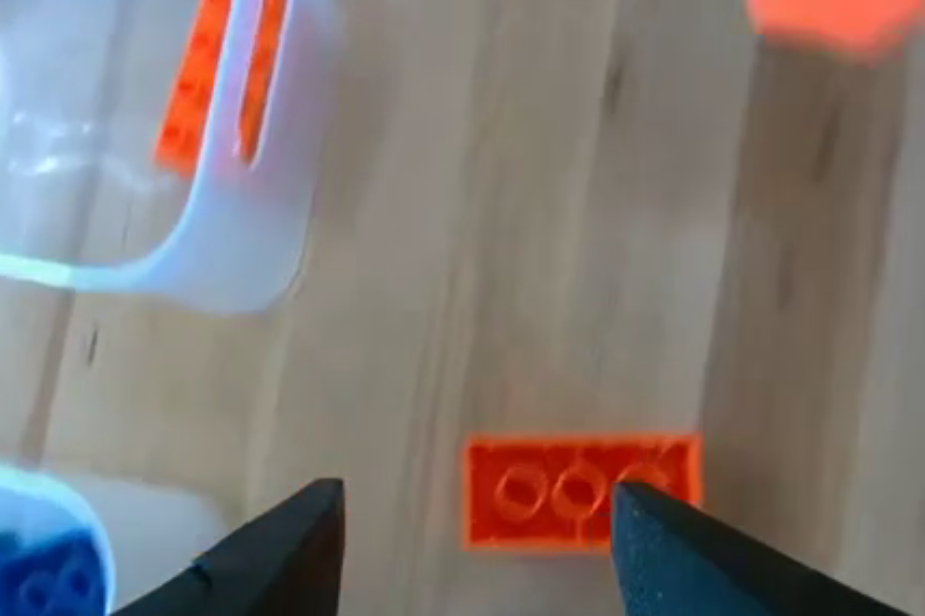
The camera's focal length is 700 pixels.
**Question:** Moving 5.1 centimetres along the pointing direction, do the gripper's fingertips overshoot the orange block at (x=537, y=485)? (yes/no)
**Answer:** No.

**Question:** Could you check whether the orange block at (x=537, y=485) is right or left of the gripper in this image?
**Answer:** Right.

